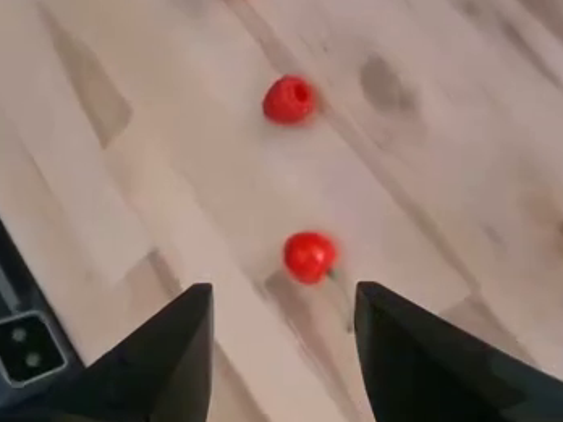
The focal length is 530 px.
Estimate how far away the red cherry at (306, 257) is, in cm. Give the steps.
True size ≈ 2.4 cm
Opposite edges: (291, 273), (326, 237)
Size in the image = √((326 - 291)² + (273 - 237)²) = 50 px
Distance from the camera = focal length · true size / size in the image = 530 · 2.4 / 50 = 25.4 cm
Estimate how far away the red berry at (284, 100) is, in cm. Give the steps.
True size ≈ 2.5 cm
Opposite edges: (264, 100), (316, 100)
Size in the image = 316 - 264 = 52 px
Distance from the camera = focal length · true size / size in the image = 530 · 2.5 / 52 = 25.5 cm
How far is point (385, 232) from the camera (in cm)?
25.3
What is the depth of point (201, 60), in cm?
29.2
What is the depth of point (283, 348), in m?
0.279
